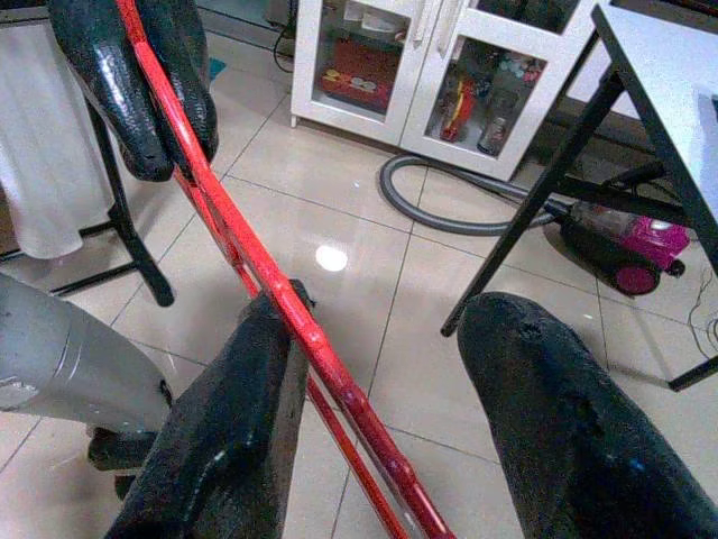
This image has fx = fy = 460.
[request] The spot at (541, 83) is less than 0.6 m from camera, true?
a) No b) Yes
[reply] a
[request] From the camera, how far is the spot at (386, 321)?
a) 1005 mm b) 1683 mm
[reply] a
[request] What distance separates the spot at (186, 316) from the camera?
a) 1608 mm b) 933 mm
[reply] b
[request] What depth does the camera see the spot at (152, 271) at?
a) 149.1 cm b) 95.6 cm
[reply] b
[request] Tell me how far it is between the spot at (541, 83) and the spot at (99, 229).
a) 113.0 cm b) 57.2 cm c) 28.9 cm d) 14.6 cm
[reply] a
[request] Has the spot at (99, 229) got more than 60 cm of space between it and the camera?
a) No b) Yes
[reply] b
